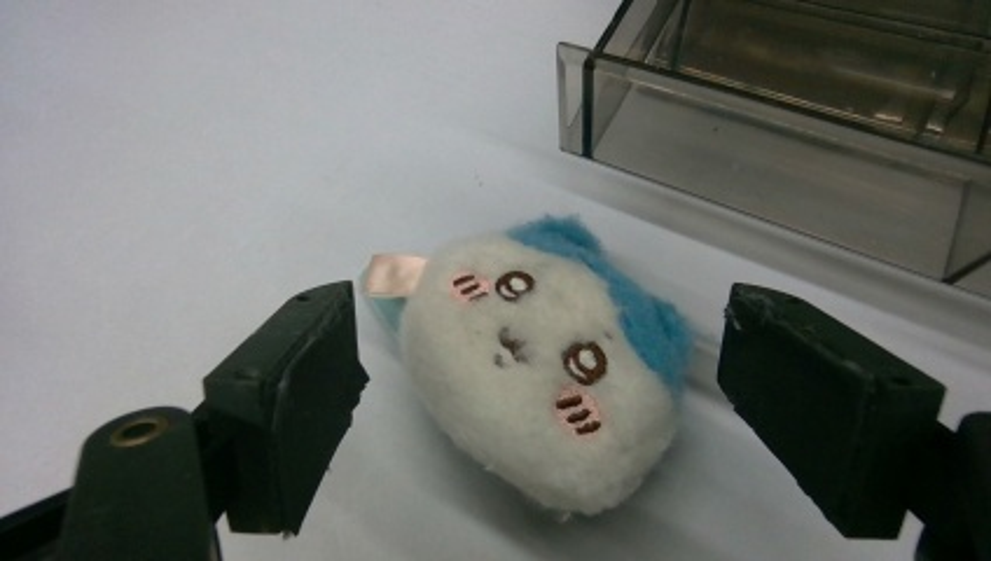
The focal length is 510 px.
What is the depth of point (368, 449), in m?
0.12
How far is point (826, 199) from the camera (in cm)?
9.2
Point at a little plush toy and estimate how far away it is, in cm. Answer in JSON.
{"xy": [543, 370], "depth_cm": 9.4}
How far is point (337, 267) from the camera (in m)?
0.15
